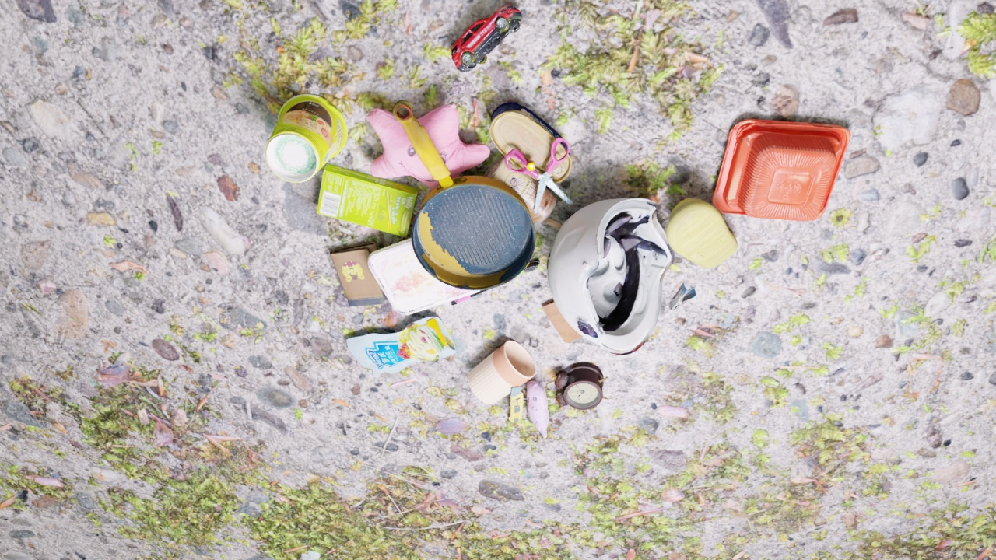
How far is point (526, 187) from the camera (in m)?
1.124
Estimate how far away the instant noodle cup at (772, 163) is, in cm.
111.3
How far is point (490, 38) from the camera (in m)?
1.000
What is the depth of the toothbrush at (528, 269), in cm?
128.3
